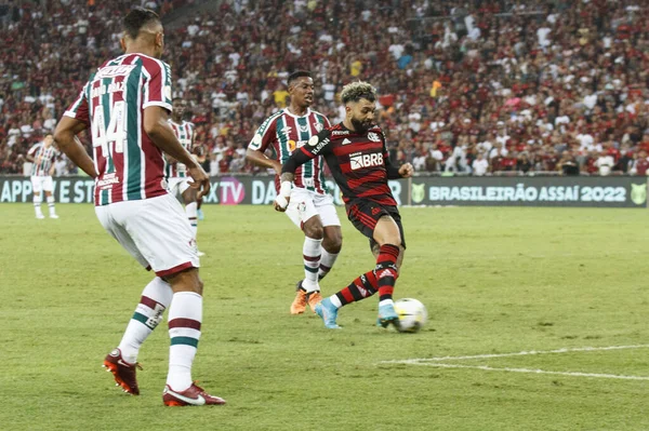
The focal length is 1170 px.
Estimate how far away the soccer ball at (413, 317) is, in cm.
1039.1
